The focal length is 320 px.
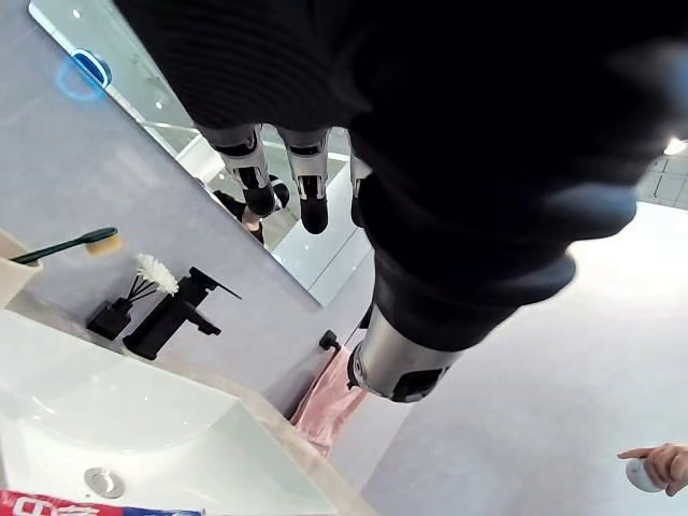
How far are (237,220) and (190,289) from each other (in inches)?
6.90

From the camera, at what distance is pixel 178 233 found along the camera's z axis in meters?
0.60

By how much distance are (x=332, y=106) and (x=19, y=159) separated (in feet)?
1.83

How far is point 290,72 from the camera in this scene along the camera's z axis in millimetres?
63

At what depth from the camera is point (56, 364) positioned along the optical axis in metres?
0.41

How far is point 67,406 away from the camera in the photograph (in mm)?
422

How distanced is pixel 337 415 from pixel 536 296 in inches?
43.34

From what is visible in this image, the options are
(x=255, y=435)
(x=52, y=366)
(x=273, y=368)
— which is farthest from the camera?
(x=273, y=368)

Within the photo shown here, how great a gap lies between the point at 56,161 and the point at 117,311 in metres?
0.23

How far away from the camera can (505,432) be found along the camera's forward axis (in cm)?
123.5

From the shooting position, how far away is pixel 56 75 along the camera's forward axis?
415 millimetres

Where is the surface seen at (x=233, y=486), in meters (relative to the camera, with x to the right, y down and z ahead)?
(-0.180, 0.330, 0.492)

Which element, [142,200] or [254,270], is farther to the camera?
[254,270]

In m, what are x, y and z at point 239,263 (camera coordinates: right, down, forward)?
(-0.251, -0.009, 0.716)

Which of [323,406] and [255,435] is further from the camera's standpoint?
[323,406]

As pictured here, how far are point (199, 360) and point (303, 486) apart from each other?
0.37m

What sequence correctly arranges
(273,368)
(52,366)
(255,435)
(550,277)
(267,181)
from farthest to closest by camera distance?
(273,368)
(255,435)
(52,366)
(267,181)
(550,277)

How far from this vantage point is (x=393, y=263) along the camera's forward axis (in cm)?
6.4

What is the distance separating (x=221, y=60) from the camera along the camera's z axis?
0.06 meters

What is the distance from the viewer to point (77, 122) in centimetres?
44.7

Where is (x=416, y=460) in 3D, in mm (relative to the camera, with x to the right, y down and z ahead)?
(248, 752, 1271)

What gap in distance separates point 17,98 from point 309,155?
49.7cm

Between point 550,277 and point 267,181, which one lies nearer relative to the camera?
point 550,277
